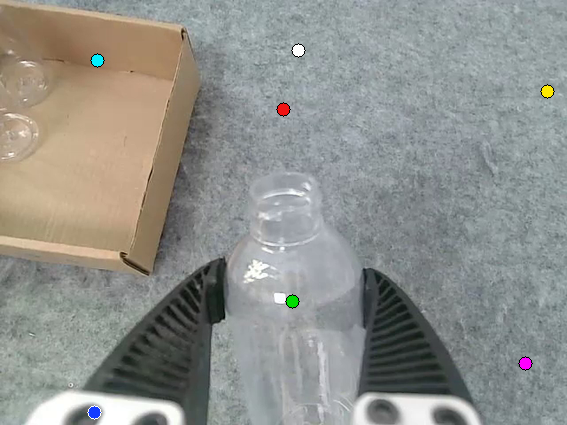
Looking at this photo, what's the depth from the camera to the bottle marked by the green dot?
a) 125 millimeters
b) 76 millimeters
a
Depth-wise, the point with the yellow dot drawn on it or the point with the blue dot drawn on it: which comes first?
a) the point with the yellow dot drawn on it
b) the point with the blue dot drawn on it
b
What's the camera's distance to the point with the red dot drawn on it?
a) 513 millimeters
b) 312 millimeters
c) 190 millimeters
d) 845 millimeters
b
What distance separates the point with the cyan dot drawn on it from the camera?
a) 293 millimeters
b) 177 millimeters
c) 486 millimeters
a
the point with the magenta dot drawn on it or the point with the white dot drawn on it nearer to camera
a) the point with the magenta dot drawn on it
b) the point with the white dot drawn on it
a
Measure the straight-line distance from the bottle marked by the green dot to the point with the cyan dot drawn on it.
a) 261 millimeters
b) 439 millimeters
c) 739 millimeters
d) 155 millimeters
a
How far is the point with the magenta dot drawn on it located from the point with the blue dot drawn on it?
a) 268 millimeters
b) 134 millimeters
a
